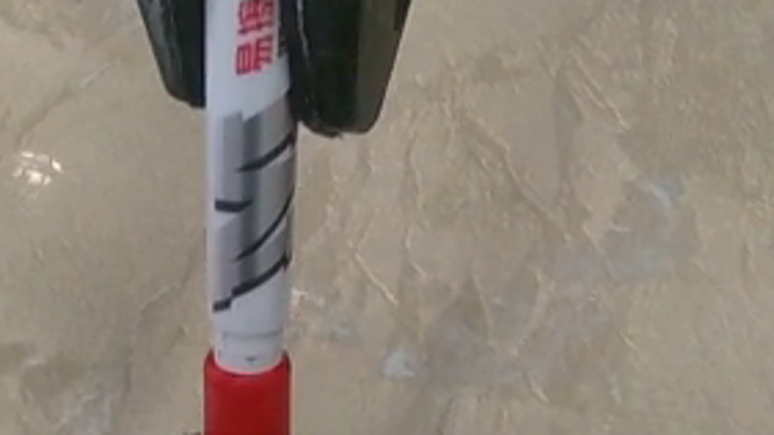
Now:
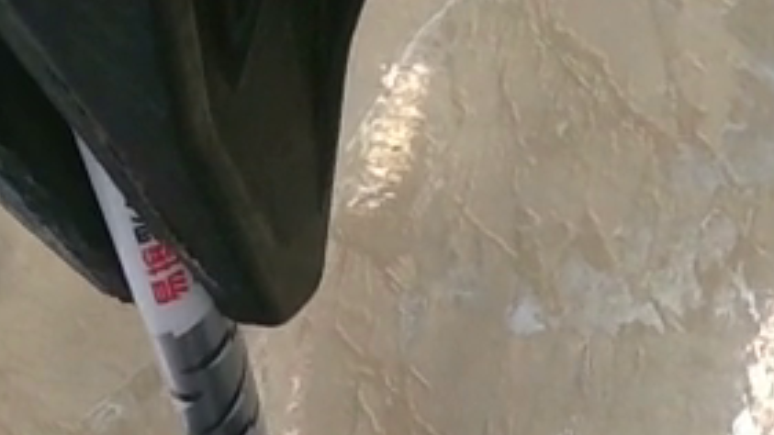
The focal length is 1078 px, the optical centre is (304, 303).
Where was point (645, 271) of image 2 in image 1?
[518, 341]
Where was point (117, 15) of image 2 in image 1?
moved
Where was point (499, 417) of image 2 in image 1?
out of view
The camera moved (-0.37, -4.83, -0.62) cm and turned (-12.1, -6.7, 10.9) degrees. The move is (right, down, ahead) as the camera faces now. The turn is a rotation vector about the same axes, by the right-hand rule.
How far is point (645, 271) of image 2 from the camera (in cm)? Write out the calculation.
Match in image 1: (518, 341)
Lens distortion: small
With the camera's turn undone = (518, 341) rotated by (12.1, 6.7, -10.9) degrees = (639, 54)
Shift in y = 54 - 271 = -217 px
Pixels from centre = 54 - 303 = -249 px
Depth = (focal length · move down - pixels from centre · move ahead) / shift = (1078 · (-4.83) - (-249) · (-0.62)) / (-217) = (-5206.74 - 154.38) / (-217) = -5361.12 / (-217) = 24.7 cm
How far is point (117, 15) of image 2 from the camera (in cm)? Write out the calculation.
Match in image 1: it moved, so can't triangulate
Estimated depth ≈ 7.1 cm
